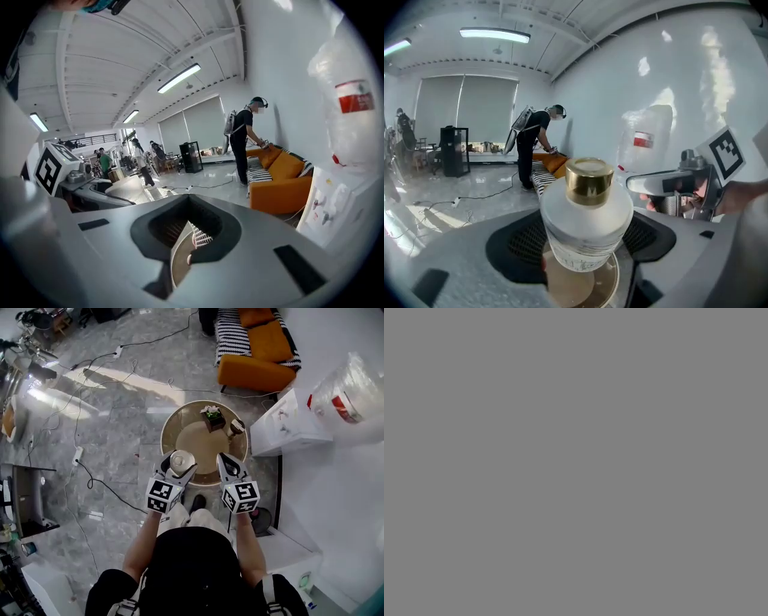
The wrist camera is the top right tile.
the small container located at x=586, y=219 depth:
5.7 cm
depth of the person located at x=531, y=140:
153.6 cm
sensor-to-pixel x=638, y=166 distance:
66.5 cm
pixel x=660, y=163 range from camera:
68.1 cm
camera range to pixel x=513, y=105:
268.6 cm
